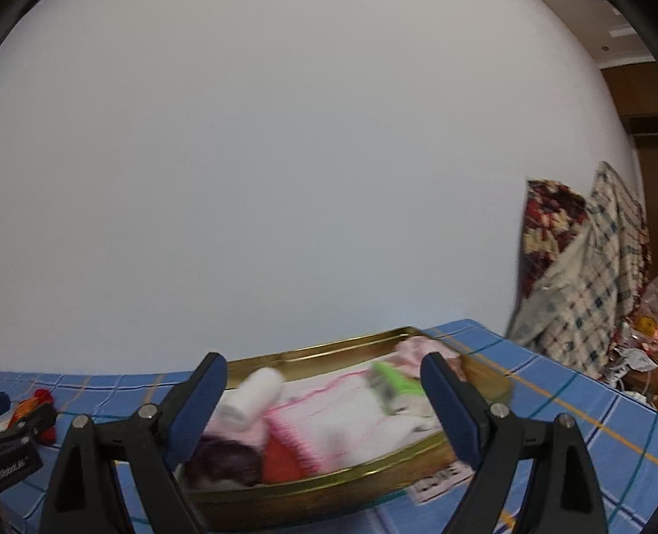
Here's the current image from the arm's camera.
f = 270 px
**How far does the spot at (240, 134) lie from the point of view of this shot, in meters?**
0.341 m

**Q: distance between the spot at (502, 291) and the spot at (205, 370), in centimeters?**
62.2 cm

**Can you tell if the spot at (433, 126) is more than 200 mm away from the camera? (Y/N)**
Y

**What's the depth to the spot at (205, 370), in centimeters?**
8.8 cm

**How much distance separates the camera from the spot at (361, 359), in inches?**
14.2 in

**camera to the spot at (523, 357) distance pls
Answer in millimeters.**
301 mm

